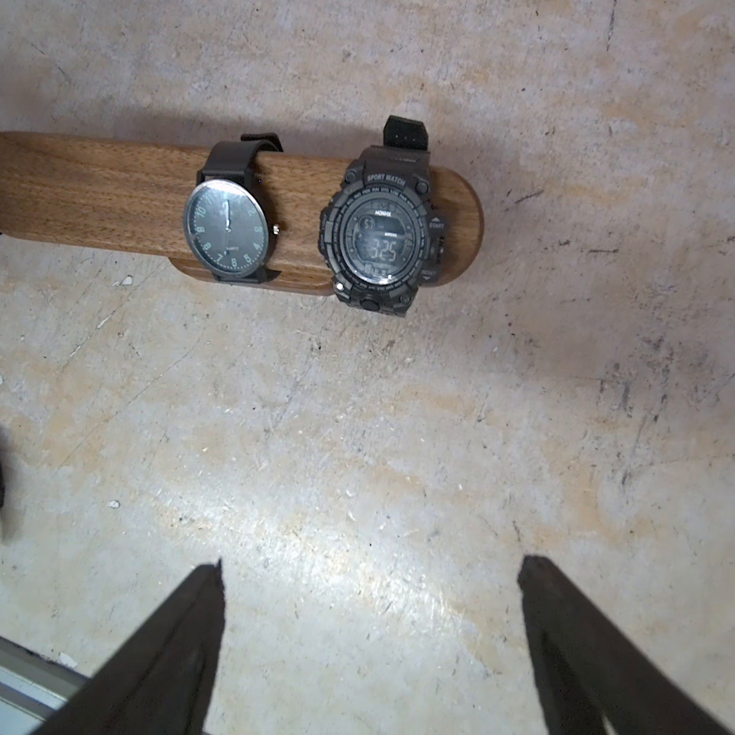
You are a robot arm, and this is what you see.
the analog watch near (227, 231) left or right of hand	left
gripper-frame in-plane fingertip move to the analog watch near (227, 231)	left: 65 mm / up: 54 mm
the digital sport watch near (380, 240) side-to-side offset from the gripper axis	right: 4 mm
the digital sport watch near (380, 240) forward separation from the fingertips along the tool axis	109 mm
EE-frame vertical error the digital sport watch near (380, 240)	up: 54 mm
